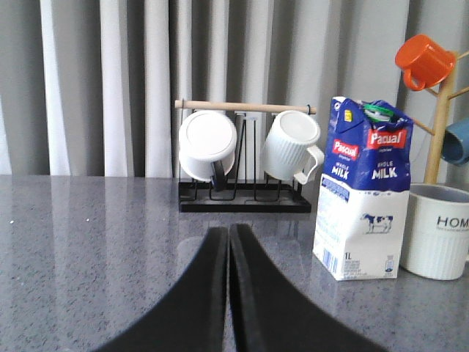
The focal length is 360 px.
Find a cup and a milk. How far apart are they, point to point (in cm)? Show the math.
Cup: pixel (440, 231), depth ~ 40.9 cm
Milk: pixel (364, 192), depth ~ 38.1 cm
Offset in the image plane ~ 10.5 cm
Depth offset = 40.9 - 38.1 = 2.8 cm
Distance = sqrt(offset in the image plane**2 + depth offset**2) = sqrt(10.5**2 + 2.8**2) = 10.9 cm
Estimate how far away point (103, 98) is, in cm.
71.9
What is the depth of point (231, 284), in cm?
9.9
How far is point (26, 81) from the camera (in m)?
0.72
